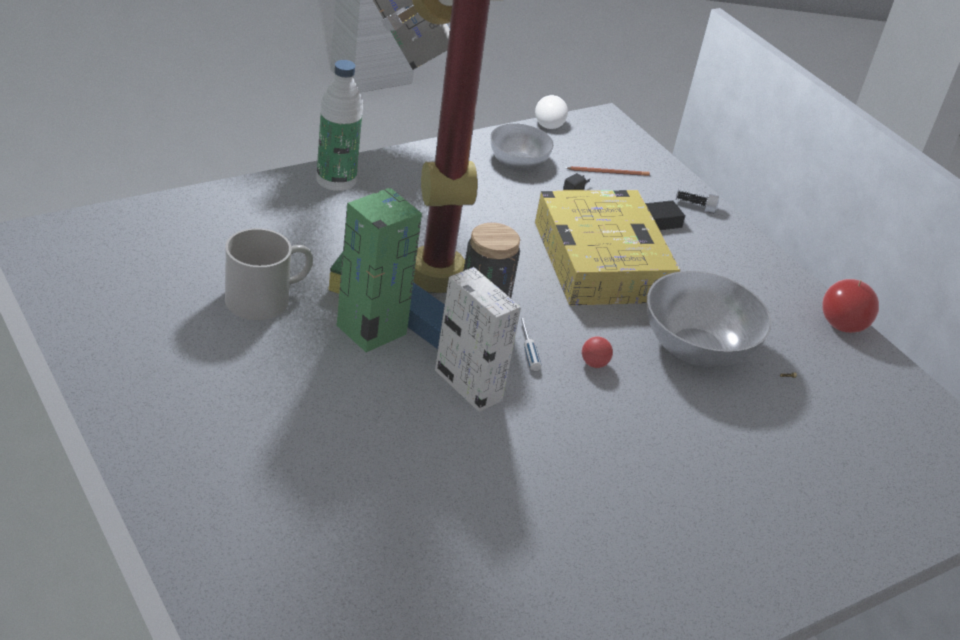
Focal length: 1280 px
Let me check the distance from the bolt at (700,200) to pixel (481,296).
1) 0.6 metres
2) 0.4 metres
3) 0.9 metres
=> 1
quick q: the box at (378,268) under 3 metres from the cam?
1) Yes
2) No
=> 1
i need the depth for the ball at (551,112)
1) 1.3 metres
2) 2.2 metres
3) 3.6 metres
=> 2
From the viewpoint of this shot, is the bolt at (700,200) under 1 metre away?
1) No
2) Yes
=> 1
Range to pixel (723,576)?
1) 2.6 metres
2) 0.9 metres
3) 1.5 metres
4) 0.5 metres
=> 3
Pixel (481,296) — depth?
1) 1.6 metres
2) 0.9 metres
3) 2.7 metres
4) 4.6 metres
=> 1
